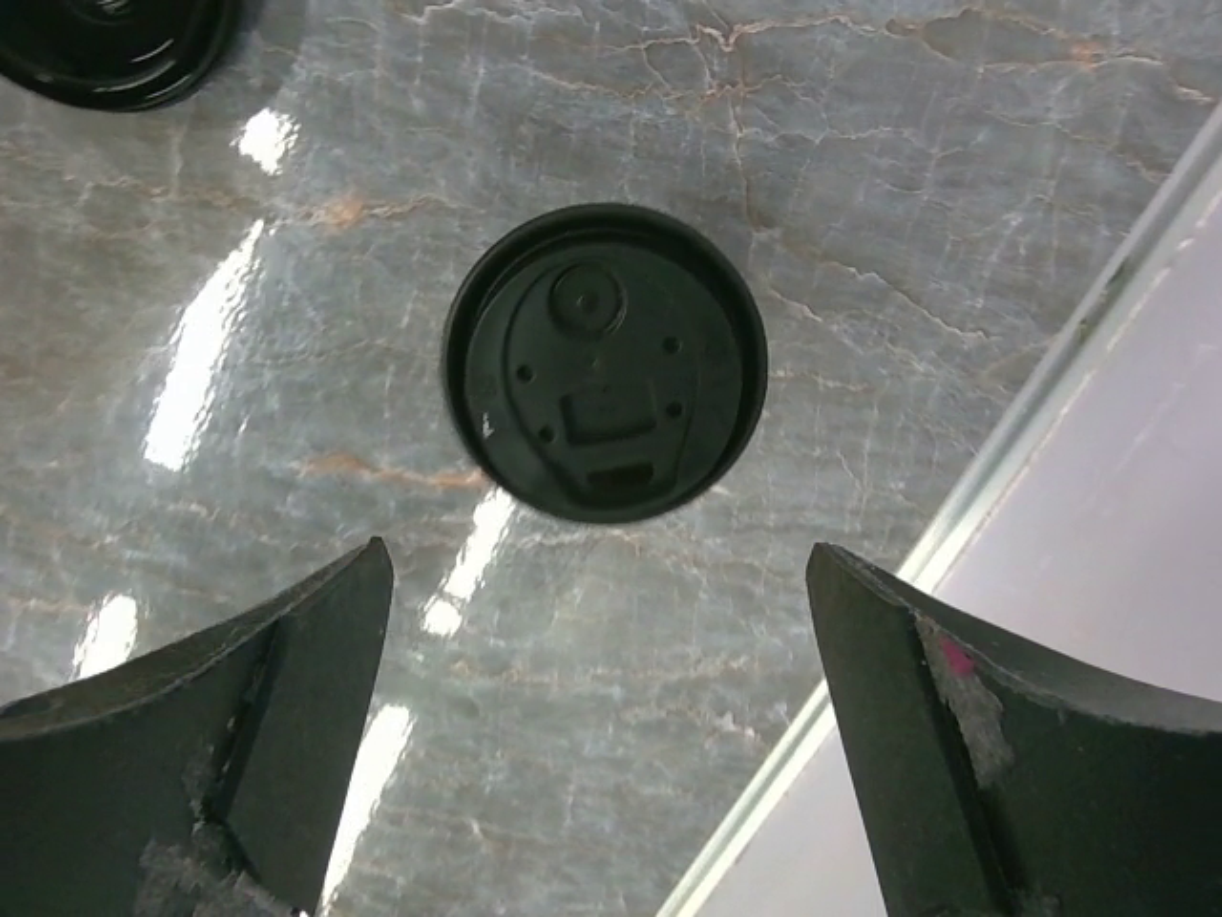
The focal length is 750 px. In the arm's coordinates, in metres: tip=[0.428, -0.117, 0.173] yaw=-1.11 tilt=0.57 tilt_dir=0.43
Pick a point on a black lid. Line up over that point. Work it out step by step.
Black lid: pixel (604, 362)
Going straight down, the gripper lands at: (595, 479)
Error right in the image: about 0.003 m
Error up in the image: about 0.031 m
Image right, in the arm's axes = (cos(yaw), sin(yaw)) = (cos(-1.11), sin(-1.11)) = (0.445, -0.896)
Image up, in the arm's axes = (-sin(yaw), cos(yaw)) = (0.896, 0.445)
Move = error right * image right + error up * image up = 0.003 * (0.445, -0.896) + 0.031 * (0.896, 0.445) = (0.029, 0.011) m
Goal = tip + move = (0.428, -0.117) + (0.029, 0.011) = (0.457, -0.106) m
Length of the move = sqrt(0.029^2 + 0.011^2) = 0.031 m
Lined up before the move (within 0.02 m)? 0.031 >= 0.02, so no
